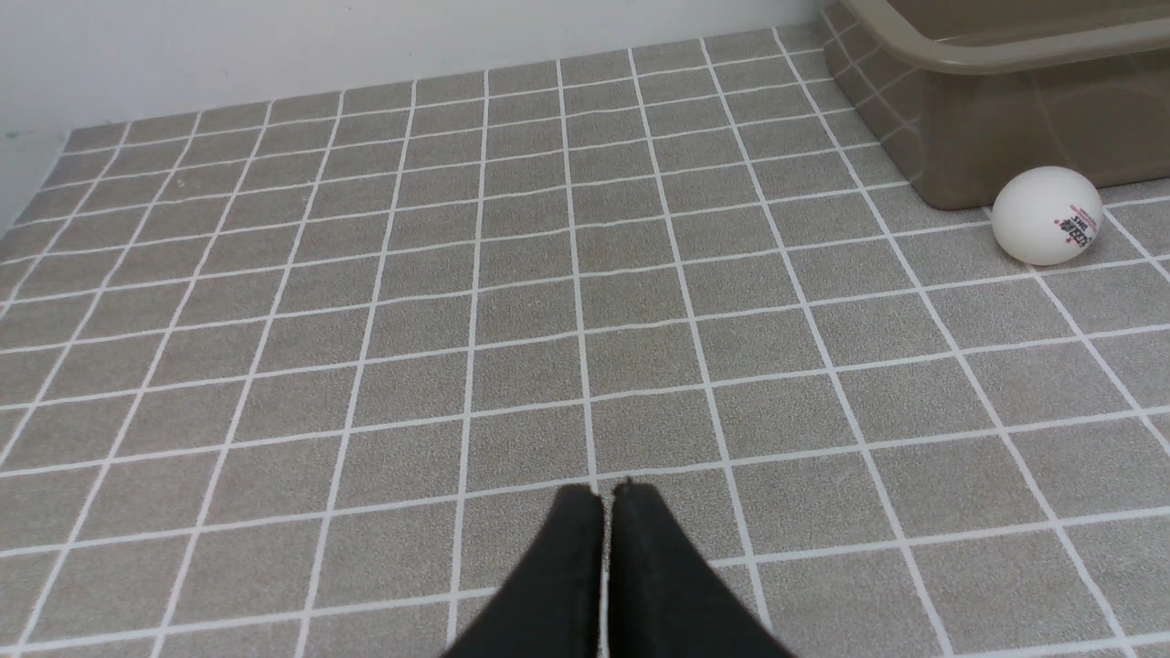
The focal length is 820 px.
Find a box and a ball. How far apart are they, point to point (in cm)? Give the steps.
Box: at (1005, 118), depth ≈ 35.2 cm
Ball: at (1047, 216), depth ≈ 34.1 cm
Gap across the image ≈ 4.5 cm
Depth gap = 35.2 - 34.1 = 1.1 cm
Straight-line distance = √(gap across the image² + depth gap²) = √(4.5² + 1.1²) = 4.6 cm
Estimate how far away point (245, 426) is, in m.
0.320
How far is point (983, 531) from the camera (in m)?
0.262
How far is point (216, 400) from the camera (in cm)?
33.2
